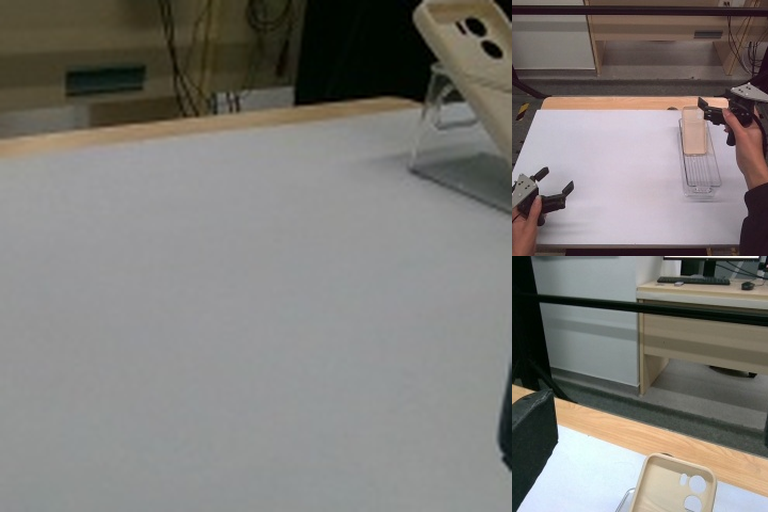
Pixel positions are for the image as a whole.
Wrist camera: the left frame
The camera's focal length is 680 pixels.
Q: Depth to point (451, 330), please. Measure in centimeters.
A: 32.2 cm
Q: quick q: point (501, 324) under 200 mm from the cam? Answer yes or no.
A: no
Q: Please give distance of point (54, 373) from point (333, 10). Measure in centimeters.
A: 145.3 cm
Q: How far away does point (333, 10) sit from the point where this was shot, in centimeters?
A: 155.9 cm
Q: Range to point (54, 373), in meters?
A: 0.245 m
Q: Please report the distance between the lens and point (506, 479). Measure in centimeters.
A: 23.9 cm
